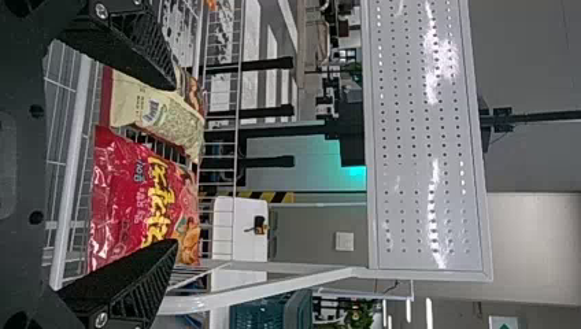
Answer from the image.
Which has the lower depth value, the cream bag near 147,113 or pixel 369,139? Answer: the cream bag near 147,113
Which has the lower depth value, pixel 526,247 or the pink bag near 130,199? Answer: the pink bag near 130,199
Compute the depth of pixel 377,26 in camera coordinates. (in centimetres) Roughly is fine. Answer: The depth is 58 centimetres.
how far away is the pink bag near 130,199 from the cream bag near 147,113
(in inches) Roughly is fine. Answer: Just about 4 inches.
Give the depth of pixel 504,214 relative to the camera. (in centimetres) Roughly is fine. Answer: Maybe 193 centimetres.
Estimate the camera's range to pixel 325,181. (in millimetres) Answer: That's 2212 millimetres.
